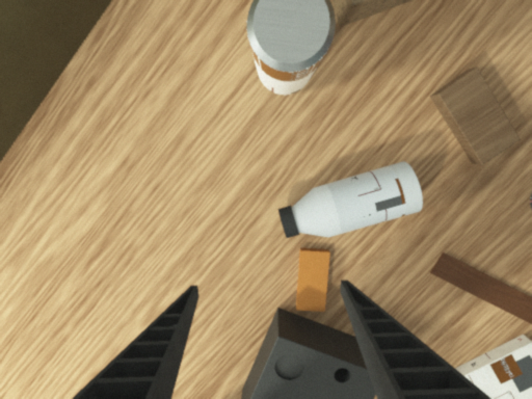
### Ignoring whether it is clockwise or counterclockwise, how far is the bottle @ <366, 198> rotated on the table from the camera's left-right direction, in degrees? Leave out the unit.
17

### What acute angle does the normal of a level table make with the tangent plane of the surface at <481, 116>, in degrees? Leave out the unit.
90

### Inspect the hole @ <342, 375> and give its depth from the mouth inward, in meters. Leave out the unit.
0.015

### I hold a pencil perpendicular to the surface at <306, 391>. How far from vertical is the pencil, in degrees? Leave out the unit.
0

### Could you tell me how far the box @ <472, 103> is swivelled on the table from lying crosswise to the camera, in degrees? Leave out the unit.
54

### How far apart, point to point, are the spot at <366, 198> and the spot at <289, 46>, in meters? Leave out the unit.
0.156

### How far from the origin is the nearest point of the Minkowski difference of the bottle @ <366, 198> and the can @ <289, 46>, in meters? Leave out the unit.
0.091

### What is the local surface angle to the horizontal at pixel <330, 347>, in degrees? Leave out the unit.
90

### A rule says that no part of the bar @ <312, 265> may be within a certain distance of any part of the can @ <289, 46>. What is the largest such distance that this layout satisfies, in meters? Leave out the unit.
0.157

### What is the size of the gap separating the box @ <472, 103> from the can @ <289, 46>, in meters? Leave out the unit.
0.117

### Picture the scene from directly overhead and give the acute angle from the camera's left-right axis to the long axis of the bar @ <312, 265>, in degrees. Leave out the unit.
87

